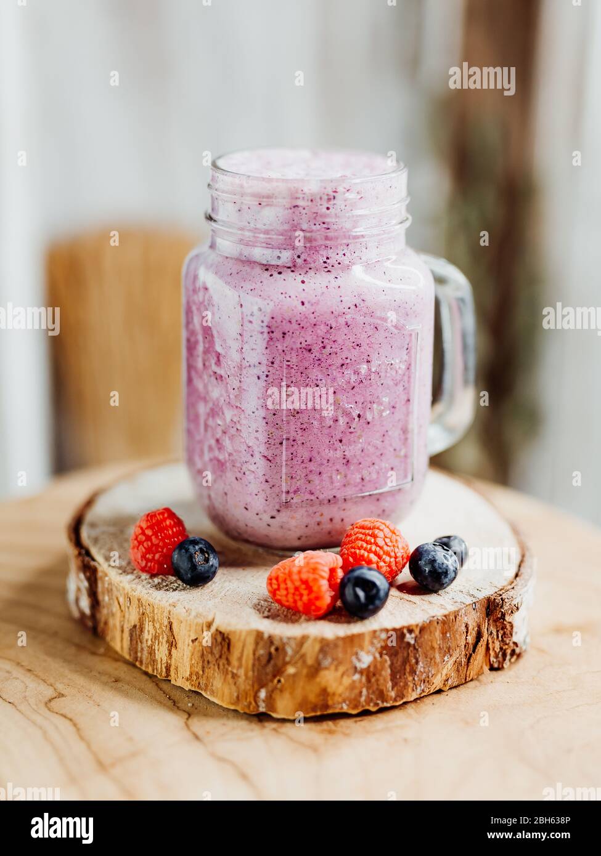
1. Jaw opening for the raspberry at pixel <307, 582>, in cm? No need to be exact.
2 cm
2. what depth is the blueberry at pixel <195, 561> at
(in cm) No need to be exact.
44 cm
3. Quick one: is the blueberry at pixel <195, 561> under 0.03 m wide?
yes
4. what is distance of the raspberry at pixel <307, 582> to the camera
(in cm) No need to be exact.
42 cm
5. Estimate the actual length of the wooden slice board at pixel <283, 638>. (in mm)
145 mm
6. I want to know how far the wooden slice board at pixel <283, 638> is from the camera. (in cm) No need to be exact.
42 cm
